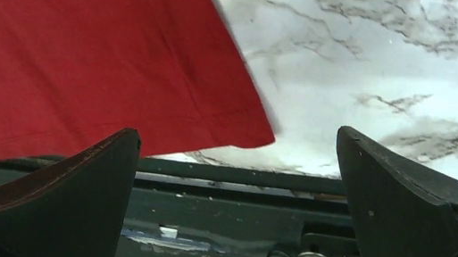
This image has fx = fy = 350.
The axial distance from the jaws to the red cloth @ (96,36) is 7.2cm.
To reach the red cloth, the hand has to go left.
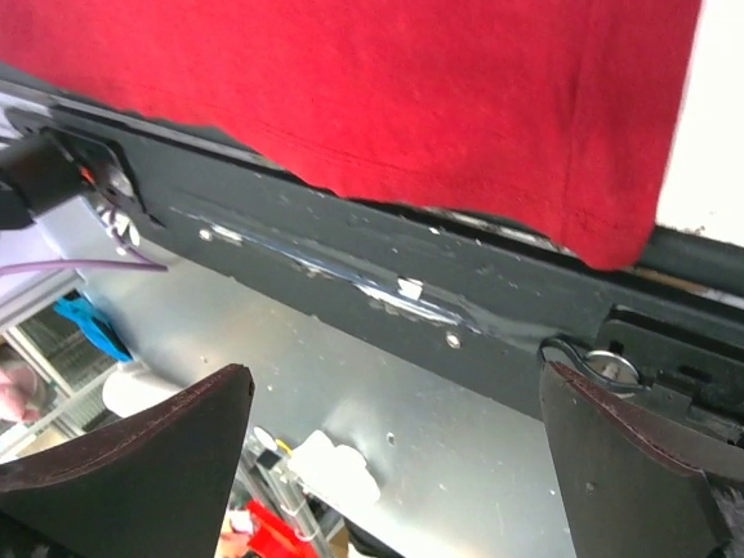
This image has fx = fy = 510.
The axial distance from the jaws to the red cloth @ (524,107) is 10.1cm.
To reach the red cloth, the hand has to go right.
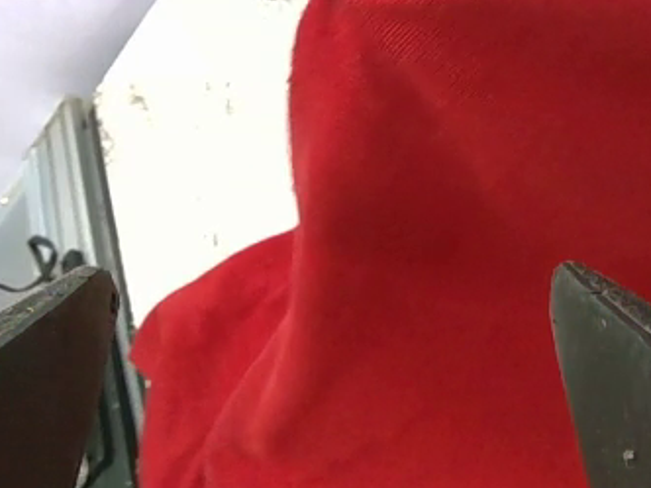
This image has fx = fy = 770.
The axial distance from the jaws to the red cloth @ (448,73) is 2.5cm.
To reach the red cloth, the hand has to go right.
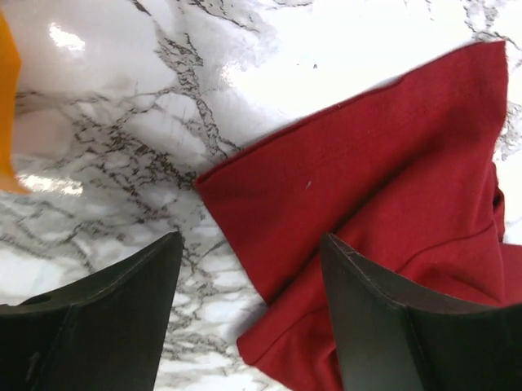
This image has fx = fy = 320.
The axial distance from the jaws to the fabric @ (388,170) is 4.8cm.
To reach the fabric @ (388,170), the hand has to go right.
